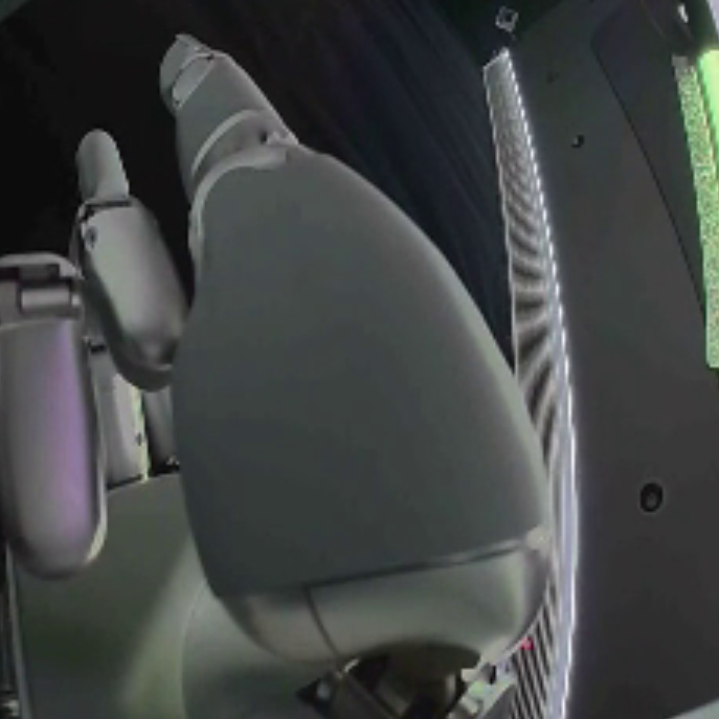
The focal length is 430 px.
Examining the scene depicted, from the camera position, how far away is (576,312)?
2186 millimetres

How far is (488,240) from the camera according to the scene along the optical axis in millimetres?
2176

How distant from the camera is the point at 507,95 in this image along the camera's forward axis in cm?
276.1

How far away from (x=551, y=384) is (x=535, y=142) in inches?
49.20

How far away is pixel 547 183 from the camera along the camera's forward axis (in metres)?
2.45

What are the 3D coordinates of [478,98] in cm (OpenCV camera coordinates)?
(89.8, -135.9, 270.4)

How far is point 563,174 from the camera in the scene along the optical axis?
2.40 m

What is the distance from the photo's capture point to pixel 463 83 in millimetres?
2467

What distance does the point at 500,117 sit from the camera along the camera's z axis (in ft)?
9.03

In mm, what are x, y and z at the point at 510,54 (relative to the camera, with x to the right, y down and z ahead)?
(1253, -1711, 2833)

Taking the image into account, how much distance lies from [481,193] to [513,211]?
0.39m

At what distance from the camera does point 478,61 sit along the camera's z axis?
2.90 metres

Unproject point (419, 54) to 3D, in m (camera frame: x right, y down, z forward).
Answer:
(0.364, -1.178, 1.914)

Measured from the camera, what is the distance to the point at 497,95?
2.81m
